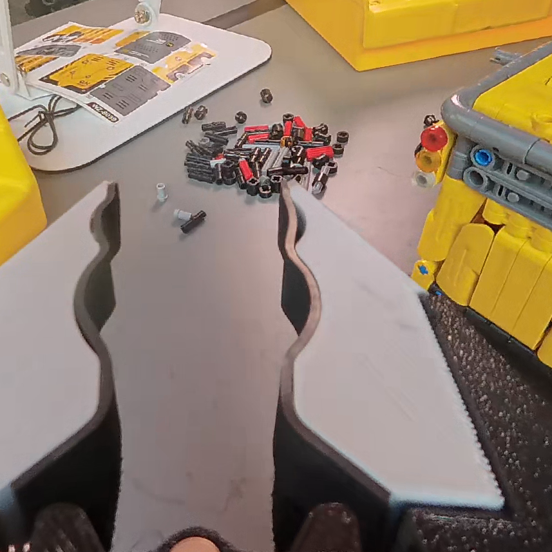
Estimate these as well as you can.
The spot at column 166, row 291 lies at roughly 24 cm from the camera.
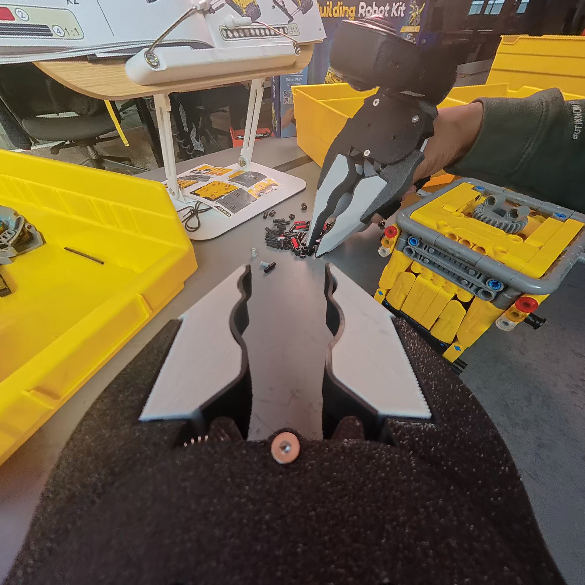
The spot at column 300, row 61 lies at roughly 33 cm from the camera.
